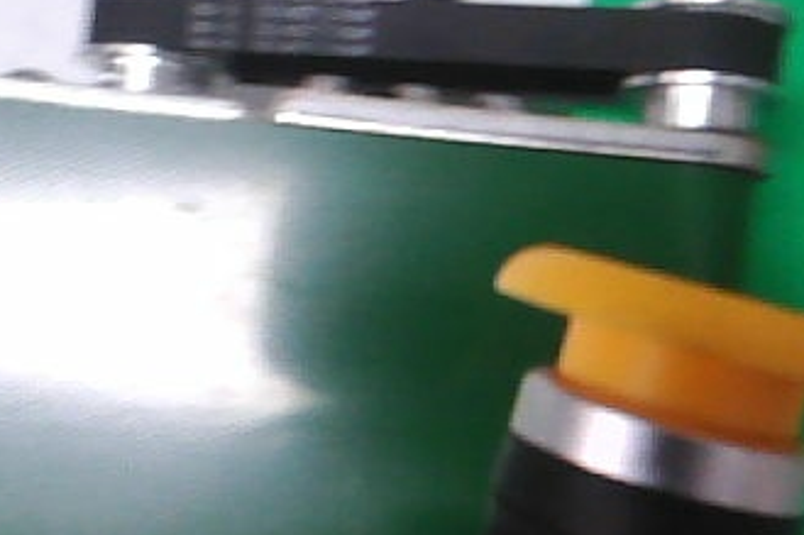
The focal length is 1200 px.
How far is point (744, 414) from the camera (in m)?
0.108
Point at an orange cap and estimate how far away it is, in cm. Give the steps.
Location: (719, 362)
Opposite edges: (673, 429), (713, 288)
Size in the image = sqrt((713 - 673)^2 + (429 - 288)^2) = 147 px
Physical size ≈ 1.3 cm
Distance = focal length * physical size / size in the image = 1200 * 1.3 / 147 = 10.6 cm
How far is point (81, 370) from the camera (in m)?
0.182
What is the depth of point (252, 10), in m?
0.208
